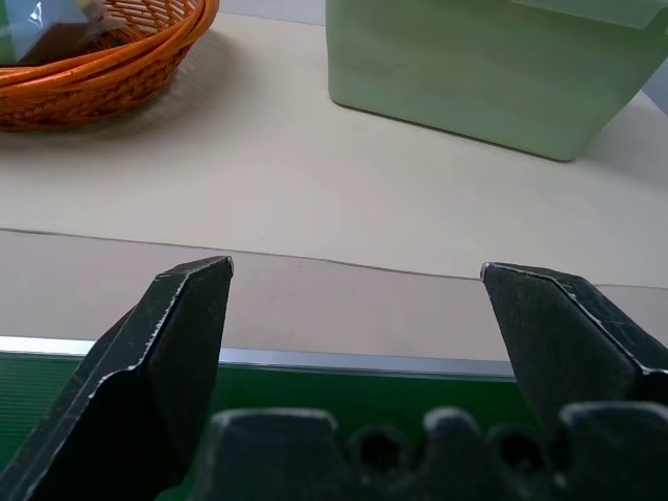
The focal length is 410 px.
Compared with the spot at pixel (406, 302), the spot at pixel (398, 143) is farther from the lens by one hundred two millimetres.
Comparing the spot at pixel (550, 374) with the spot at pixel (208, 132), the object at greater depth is the spot at pixel (208, 132).
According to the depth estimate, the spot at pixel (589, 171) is three hundred fifteen millimetres from the camera.
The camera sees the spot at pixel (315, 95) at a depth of three hundred thirty-seven millimetres.
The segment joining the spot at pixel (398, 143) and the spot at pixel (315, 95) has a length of eighty-five millimetres.
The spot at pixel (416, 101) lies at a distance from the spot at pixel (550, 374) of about two hundred sixty-five millimetres.
